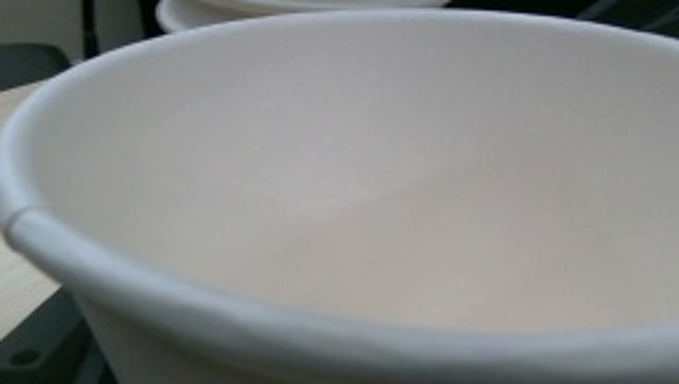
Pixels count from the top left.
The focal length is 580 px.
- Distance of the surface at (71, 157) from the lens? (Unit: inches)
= 2.7
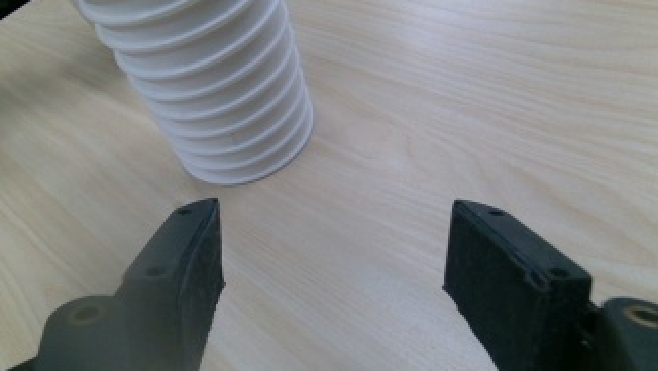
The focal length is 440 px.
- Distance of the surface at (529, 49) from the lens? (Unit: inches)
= 10.5
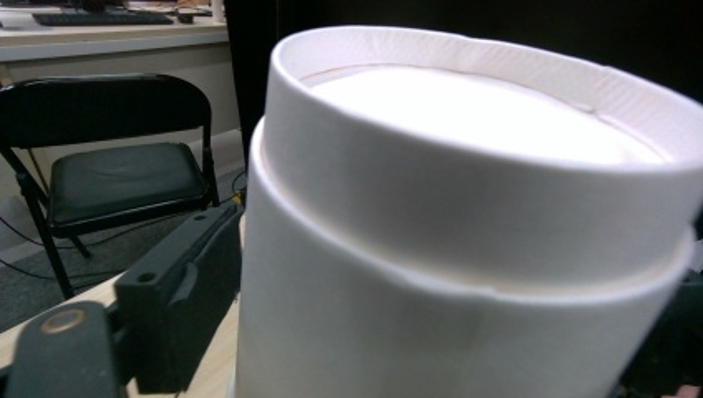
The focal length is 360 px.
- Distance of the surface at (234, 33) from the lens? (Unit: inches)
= 50.6
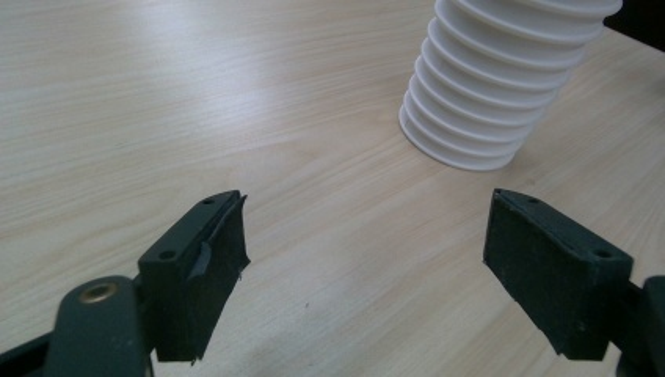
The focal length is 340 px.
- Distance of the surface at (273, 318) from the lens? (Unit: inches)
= 5.8
